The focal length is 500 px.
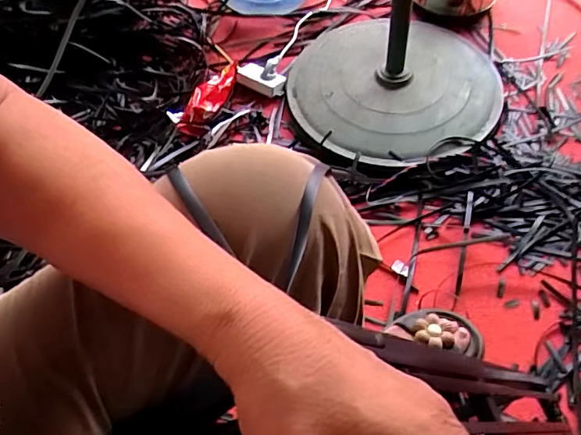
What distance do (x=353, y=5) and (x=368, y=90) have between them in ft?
1.271

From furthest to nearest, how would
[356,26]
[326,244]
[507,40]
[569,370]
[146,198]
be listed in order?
[507,40], [356,26], [569,370], [326,244], [146,198]

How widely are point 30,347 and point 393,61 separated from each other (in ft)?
2.922

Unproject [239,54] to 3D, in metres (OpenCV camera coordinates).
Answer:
(-0.122, -0.390, 1.189)

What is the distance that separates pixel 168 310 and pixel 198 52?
102.5cm

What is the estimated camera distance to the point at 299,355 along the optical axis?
0.190 meters

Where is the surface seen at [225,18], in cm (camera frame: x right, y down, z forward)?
(-16.4, -50.1, 124.7)

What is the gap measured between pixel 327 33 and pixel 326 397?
3.613ft

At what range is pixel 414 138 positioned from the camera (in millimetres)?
962

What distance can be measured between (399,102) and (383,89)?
64 millimetres

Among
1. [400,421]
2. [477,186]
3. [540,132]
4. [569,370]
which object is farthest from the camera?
[540,132]

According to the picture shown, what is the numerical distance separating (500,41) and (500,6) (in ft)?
0.300

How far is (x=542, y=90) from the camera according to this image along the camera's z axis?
1.095 metres

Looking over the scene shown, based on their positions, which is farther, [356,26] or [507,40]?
[507,40]

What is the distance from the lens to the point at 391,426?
173mm

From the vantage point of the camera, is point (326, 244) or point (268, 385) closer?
point (268, 385)

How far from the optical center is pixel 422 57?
106.7 cm

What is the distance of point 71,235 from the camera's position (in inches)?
9.53

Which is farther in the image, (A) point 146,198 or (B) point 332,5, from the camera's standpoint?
(B) point 332,5

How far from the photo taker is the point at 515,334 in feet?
2.559

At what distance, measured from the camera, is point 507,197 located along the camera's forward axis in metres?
0.903

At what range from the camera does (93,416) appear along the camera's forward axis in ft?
1.033

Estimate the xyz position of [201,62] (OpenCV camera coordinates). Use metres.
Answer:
(-0.205, -0.358, 1.148)
